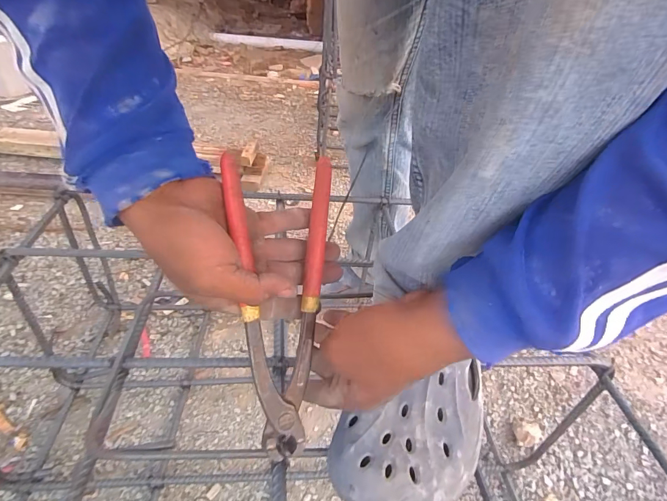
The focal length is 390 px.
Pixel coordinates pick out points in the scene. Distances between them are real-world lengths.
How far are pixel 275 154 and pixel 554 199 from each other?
127.0 centimetres

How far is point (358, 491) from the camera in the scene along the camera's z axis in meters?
0.26

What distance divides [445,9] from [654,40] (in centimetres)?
8.8

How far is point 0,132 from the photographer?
4.227 feet

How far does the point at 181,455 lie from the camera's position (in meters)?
0.30

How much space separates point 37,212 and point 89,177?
3.439 feet

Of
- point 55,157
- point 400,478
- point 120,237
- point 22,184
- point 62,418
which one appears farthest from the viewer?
point 55,157

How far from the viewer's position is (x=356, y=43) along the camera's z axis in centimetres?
48.7

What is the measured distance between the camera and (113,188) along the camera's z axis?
23.0cm

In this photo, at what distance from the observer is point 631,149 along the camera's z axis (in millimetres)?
172

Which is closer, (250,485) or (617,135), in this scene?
(617,135)

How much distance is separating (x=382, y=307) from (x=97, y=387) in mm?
602

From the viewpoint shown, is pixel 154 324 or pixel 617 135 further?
pixel 154 324

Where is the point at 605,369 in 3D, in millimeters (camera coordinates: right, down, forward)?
(289, 126, 410)

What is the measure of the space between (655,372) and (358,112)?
77.2cm

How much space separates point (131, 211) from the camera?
0.769 feet

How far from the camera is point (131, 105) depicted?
23.7cm

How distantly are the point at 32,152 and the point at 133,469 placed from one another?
121.5cm

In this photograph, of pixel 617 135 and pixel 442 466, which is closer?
pixel 617 135

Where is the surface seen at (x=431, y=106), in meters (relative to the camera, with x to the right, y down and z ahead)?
(0.059, -0.086, 0.232)

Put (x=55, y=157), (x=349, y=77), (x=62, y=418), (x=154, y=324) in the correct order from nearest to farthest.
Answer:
1. (x=349, y=77)
2. (x=62, y=418)
3. (x=154, y=324)
4. (x=55, y=157)

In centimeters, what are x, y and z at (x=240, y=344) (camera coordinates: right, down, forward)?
(-17.8, 18.0, 73.7)

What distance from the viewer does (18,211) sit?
103.5 centimetres
